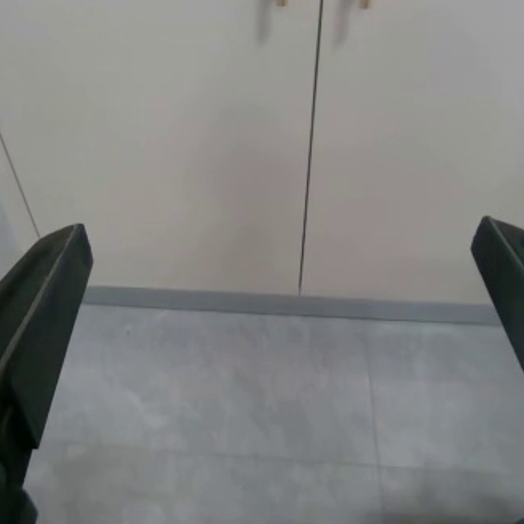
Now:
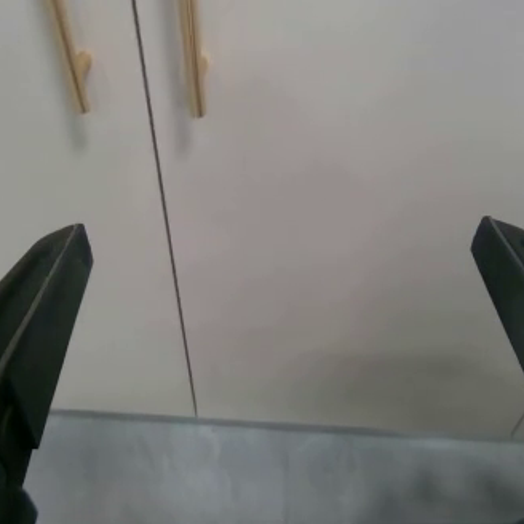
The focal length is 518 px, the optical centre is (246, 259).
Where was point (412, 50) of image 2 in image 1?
out of view
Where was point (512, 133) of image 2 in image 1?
out of view
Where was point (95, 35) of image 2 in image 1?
out of view
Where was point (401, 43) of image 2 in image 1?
out of view
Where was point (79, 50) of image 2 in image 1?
out of view
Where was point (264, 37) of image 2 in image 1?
out of view
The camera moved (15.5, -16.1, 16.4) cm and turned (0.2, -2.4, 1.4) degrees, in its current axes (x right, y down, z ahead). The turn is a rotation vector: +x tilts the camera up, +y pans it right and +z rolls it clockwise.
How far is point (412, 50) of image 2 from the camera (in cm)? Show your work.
In image 1: out of view, so can't triangulate
Depth: about 31.7 cm
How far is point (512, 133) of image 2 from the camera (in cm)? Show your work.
In image 1: out of view, so can't triangulate
Depth: about 35.2 cm
